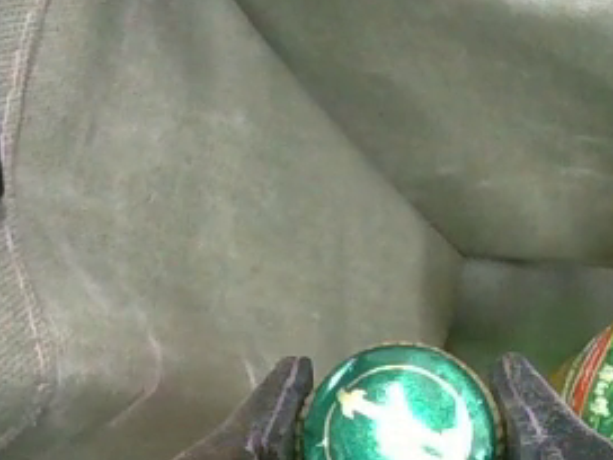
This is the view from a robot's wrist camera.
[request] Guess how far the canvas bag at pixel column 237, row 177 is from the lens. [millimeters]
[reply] 199 mm
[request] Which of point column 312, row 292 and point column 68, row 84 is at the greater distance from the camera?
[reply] point column 312, row 292
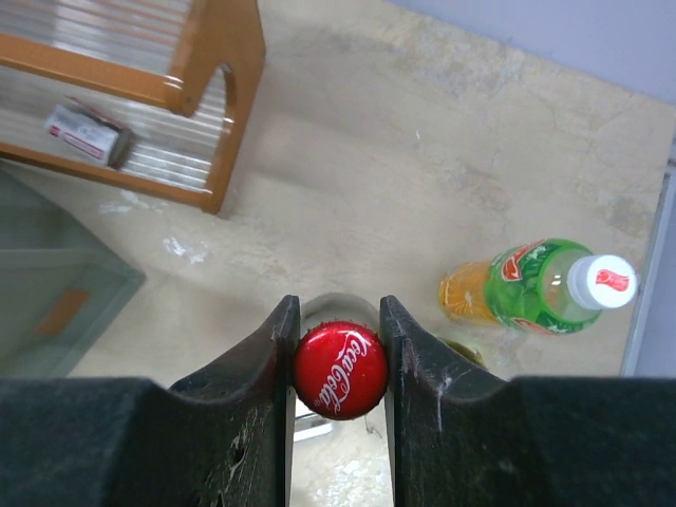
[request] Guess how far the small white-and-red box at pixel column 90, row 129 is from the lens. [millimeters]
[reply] 407 mm
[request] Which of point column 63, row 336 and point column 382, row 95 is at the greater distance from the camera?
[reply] point column 382, row 95
